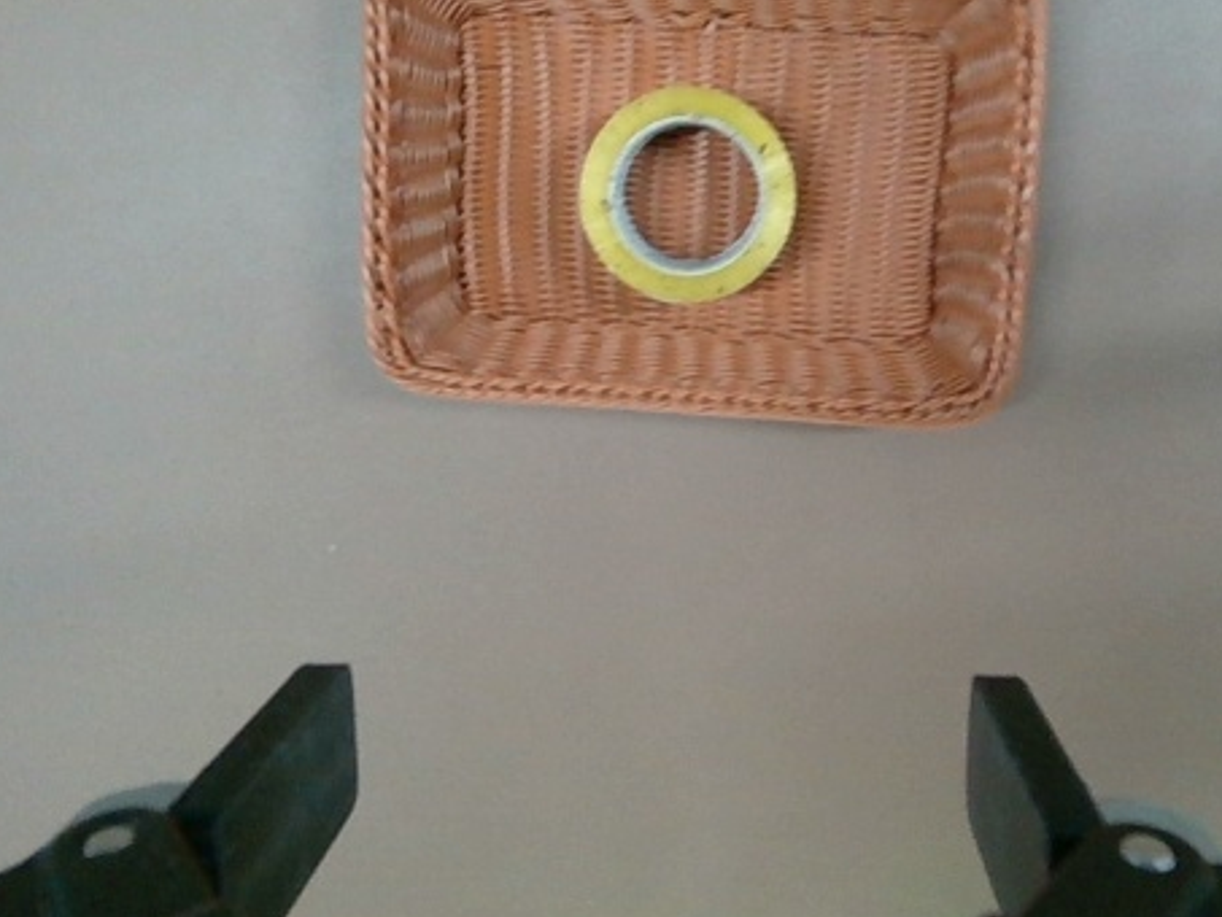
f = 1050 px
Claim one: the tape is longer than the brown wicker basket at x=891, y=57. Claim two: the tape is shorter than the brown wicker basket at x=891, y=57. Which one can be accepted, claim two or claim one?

claim two

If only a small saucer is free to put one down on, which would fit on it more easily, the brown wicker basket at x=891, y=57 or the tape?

the tape

